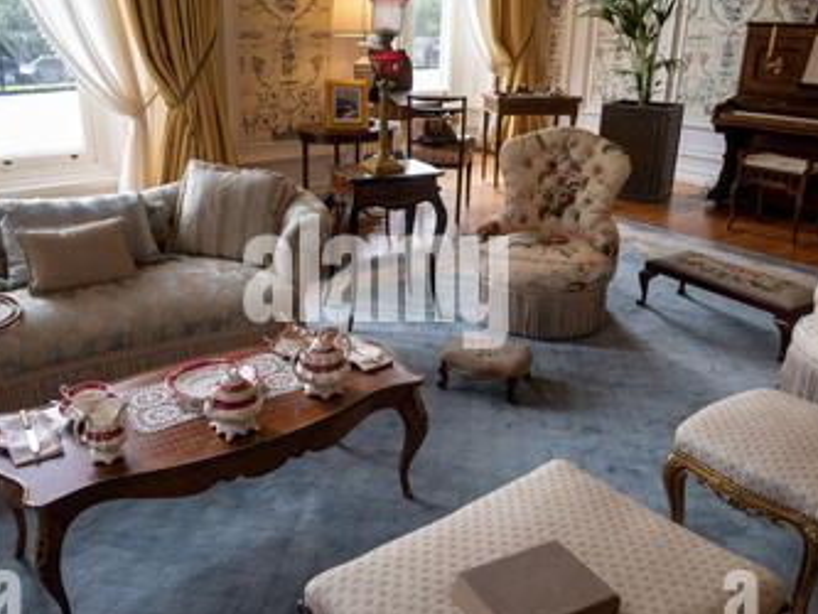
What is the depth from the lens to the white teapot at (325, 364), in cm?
217.2
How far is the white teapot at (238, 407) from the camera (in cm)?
197.0
